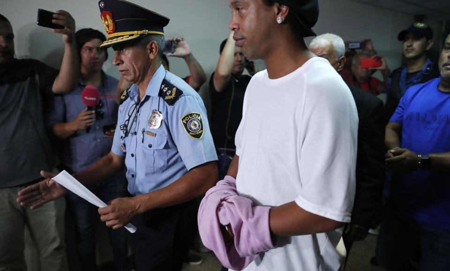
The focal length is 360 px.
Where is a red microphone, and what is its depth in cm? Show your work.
Location: (90, 98)
Opposite edges: (88, 132), (91, 84)
Size in pixels = sqrt((91 - 88)**2 + (132 - 84)**2) = 48 px
Real size ~ 23.3 cm
Distance from the camera = focal length * real size / size in pixels = 360 * 23.3 / 48 = 174.8 cm
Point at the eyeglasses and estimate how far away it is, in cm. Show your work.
Location: (127, 121)
Opposite edges: (124, 135), (136, 102)
Size in pixels = sqrt((136 - 124)**2 + (135 - 102)**2) = 35 px
Real size ~ 13.7 cm
Distance from the camera = focal length * real size / size in pixels = 360 * 13.7 / 35 = 140.9 cm
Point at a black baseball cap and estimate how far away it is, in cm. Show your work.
Location: (417, 31)
Opposite edges: (398, 33), (432, 30)
Size in pixels = sqrt((432 - 398)**2 + (33 - 30)**2) = 34 px
Real size ~ 23.6 cm
Distance from the camera = focal length * real size / size in pixels = 360 * 23.6 / 34 = 249.9 cm
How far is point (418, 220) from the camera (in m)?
1.46
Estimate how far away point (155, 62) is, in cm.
134.2
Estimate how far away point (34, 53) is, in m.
1.96
